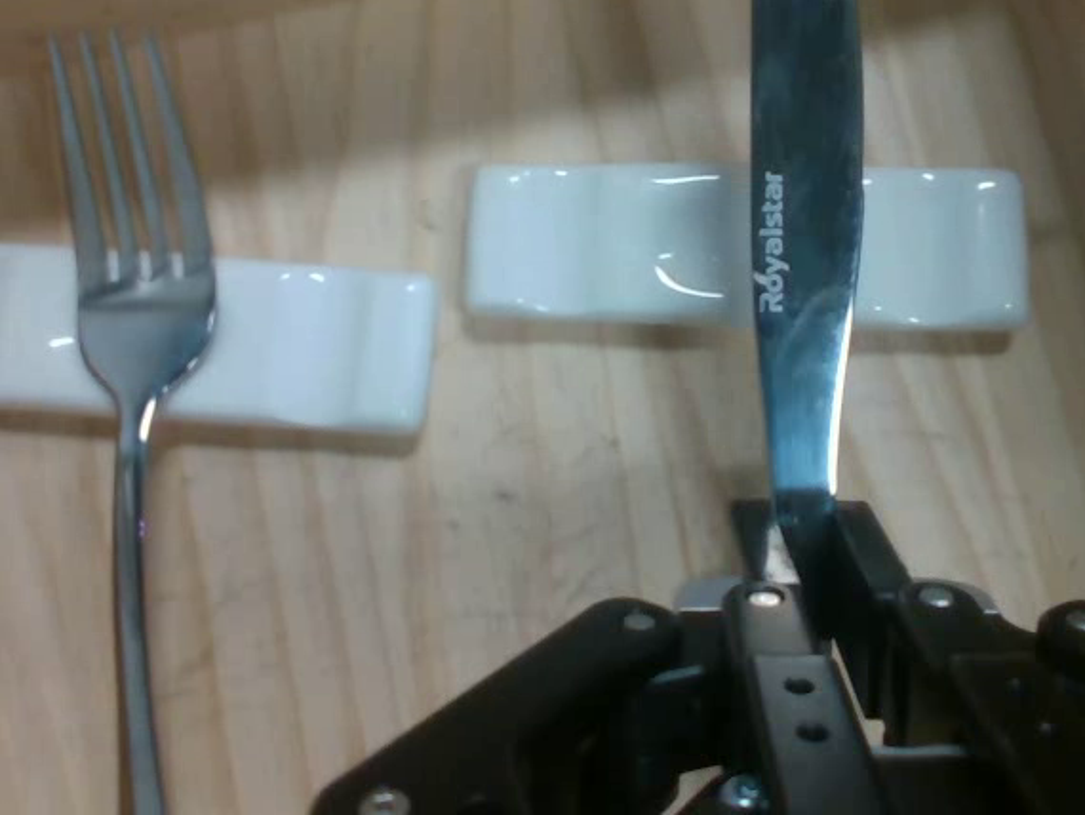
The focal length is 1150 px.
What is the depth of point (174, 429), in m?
0.251
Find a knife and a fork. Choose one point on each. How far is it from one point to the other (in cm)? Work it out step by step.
Knife: pixel (804, 227), depth: about 17.8 cm
Fork: pixel (132, 282), depth: about 25.4 cm
Gap across the image: about 13.5 cm
Depth gap = 25.4 - 17.8 = 7.6 cm
Distance = sqrt(gap across the image^2 + depth gap^2) = sqrt(13.5^2 + 7.6^2) = 15.5 cm
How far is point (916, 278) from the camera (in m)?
0.250
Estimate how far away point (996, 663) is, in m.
0.116
